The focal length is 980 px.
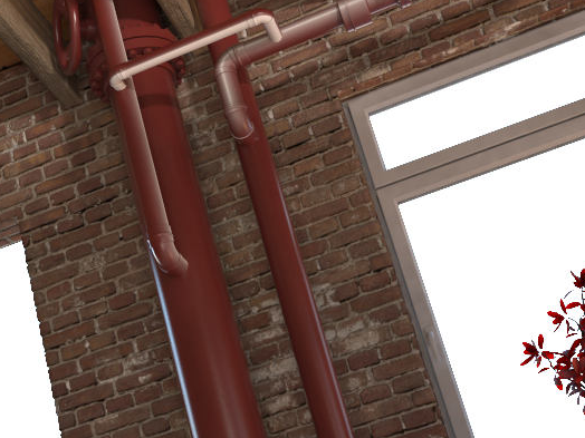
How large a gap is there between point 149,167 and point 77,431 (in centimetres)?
107

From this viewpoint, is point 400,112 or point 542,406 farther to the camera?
point 400,112

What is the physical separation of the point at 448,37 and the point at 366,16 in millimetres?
471

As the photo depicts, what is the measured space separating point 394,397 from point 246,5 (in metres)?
1.75

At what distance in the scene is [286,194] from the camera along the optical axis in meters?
3.83

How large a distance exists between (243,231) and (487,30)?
118 centimetres

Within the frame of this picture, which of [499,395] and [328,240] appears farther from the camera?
[328,240]

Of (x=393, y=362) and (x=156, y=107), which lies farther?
(x=156, y=107)

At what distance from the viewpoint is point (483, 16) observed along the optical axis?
12.7 ft

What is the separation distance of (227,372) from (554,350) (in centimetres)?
116

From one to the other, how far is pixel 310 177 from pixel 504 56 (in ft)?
2.83

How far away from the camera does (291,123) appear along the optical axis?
393 cm

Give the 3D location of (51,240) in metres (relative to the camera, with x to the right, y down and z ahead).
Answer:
(-0.99, 0.09, 4.02)

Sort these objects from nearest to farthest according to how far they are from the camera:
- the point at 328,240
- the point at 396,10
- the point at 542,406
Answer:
the point at 542,406, the point at 328,240, the point at 396,10

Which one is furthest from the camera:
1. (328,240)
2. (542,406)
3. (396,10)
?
(396,10)

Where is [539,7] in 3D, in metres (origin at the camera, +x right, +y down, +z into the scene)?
(0.91, -0.78, 3.84)

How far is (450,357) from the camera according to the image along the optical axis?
3.56 m

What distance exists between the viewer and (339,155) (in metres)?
3.83

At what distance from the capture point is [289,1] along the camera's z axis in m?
4.12

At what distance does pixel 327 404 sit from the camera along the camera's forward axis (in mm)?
3263

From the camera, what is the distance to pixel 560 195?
3667 mm

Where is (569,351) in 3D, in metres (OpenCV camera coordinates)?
(0.88, 0.42, 3.13)

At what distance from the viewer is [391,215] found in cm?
378
